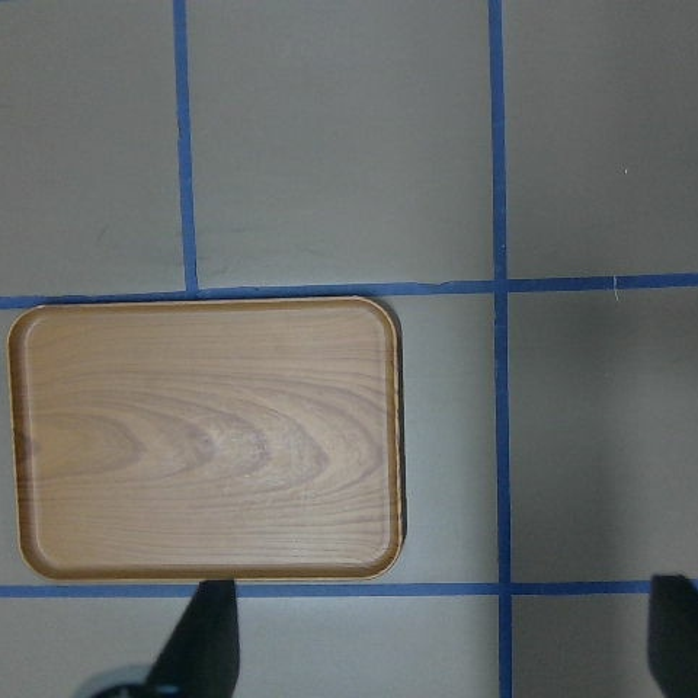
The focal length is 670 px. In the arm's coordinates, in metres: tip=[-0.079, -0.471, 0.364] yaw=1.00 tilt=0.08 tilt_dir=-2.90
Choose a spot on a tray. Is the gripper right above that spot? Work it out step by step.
Tray: at (215, 439)
Spot straight below the gripper: (428, 399)
Offset right in the image ≈ -0.171 m
Offset up in the image ≈ -0.032 m
Image right, in the arm's axes = (cos(yaw), sin(yaw)) = (cos(1.00), sin(1.00)) = (0.540, 0.841)
Image up, in the arm's axes = (-sin(yaw), cos(yaw)) = (-0.841, 0.540)
Move = offset right · image right + offset up · image up = -0.171 · (0.540, 0.841) + (-0.032) · (-0.841, 0.540) = (-0.065, -0.161) m
Target = tip + move = (-0.079, -0.471) + (-0.065, -0.161) = (-0.144, -0.632) m
Length of the move = √((-0.065)² + (-0.161)²) = 0.174 m
Lined up (within 0.02 m)? 0.174 ≥ 0.02, so no
